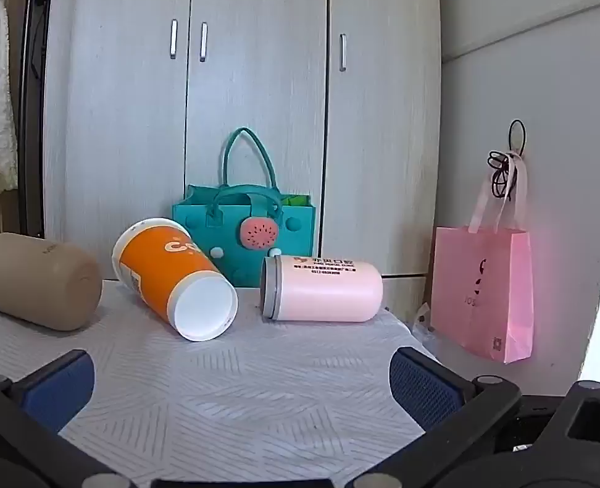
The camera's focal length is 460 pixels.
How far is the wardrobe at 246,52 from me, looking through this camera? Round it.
107 centimetres
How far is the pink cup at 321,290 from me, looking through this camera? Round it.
43 centimetres
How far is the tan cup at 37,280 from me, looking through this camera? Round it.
33 centimetres
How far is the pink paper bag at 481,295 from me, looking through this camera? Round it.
95 centimetres
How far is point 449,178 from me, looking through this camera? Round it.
127 centimetres
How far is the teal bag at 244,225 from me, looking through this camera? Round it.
93 centimetres
